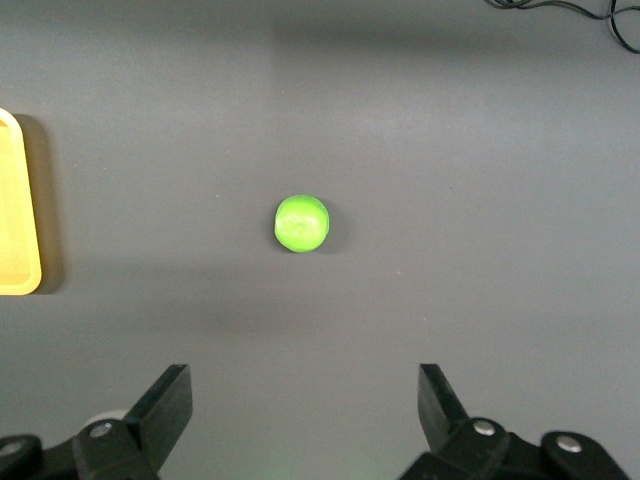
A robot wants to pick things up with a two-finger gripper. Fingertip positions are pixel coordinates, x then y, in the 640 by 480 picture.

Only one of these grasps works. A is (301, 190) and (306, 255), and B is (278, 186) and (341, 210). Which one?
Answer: A

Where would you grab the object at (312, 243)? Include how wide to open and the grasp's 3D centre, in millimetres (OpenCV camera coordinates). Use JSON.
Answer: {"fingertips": [[270, 213], [333, 233]], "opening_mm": 90, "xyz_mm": [-27, -25, 526]}

